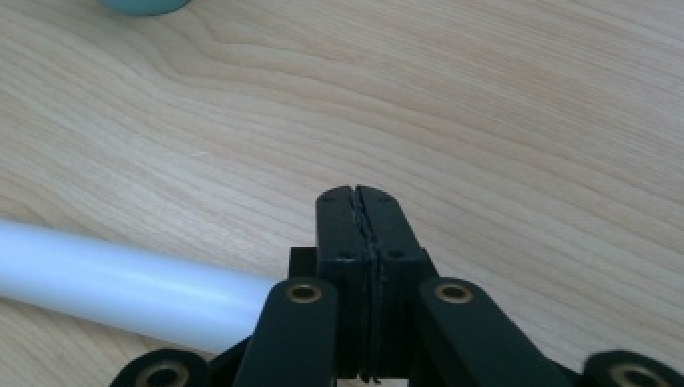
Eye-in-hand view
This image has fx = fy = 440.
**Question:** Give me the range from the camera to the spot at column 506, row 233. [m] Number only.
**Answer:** 0.154

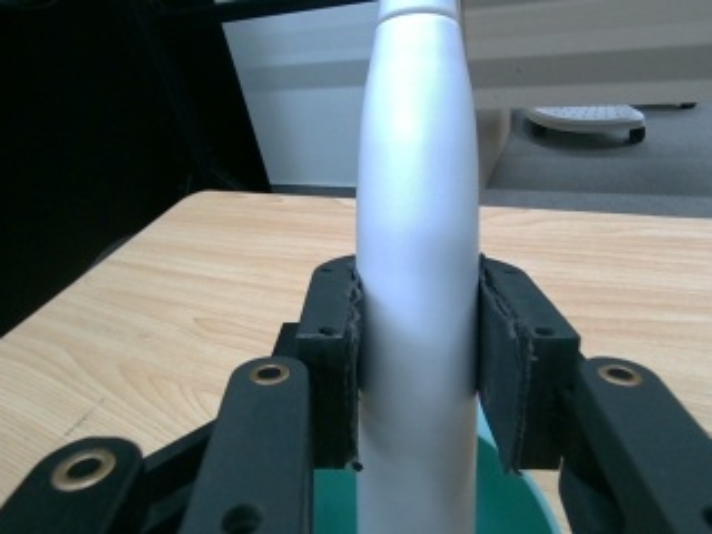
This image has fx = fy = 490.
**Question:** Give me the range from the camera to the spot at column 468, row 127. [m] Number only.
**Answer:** 0.091

